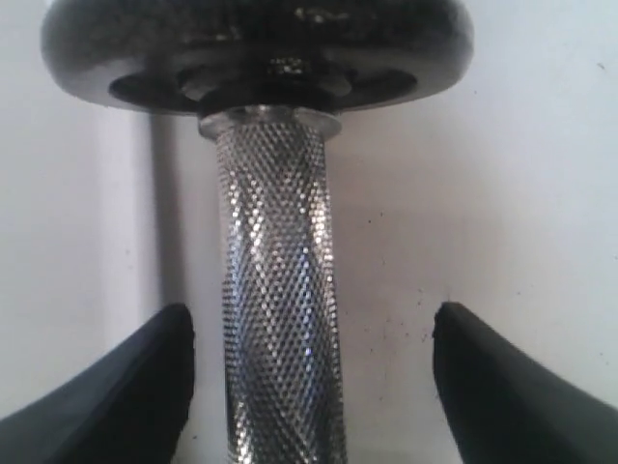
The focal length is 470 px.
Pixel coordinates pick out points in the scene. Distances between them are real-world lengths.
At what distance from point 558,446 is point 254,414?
0.05m

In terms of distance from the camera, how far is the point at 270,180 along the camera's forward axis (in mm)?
99

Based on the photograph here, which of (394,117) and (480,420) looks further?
(394,117)

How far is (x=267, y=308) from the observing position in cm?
9.6

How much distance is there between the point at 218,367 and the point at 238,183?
0.07m

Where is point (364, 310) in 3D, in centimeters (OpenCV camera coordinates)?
(1.9, 3.2, 15.4)

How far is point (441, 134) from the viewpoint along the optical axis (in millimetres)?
164

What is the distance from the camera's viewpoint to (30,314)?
148mm

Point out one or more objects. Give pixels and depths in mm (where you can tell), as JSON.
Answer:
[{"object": "plate", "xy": [256, 49]}, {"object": "knurled bar", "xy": [275, 291], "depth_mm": 97}]

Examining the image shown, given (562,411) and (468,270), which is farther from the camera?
(468,270)

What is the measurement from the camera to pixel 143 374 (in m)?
0.09

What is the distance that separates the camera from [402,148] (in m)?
0.16

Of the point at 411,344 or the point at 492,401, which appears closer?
the point at 492,401

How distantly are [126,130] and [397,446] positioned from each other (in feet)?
0.44

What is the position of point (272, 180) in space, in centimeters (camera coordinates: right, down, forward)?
(-0.7, -0.6, 9.9)

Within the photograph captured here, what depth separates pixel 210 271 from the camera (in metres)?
0.15

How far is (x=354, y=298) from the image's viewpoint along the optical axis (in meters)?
0.15

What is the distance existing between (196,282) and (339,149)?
0.07 m
